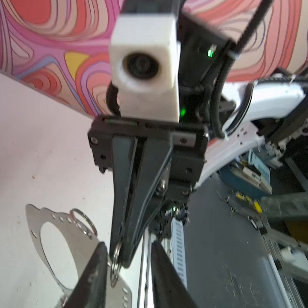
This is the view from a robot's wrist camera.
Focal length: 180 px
Please report the distance between the lens and pixel (x=265, y=173).
A. 902 mm
B. 486 mm
Answer:
A
What's the range from the camera to pixel (x=120, y=171)?
A. 88 mm
B. 127 mm
Answer:
B
What is the Euclidean distance between pixel (x=241, y=11) and pixel (x=265, y=173)?
A. 1158 mm
B. 639 mm
Answer:
B
Let me know the depth of pixel (x=266, y=294).
A. 89 mm
B. 168 mm
C. 605 mm
D. 319 mm
Answer:
C
How far away does pixel (x=241, y=11) sit from the point where this was shot?
A. 536 mm
B. 251 mm
Answer:
A
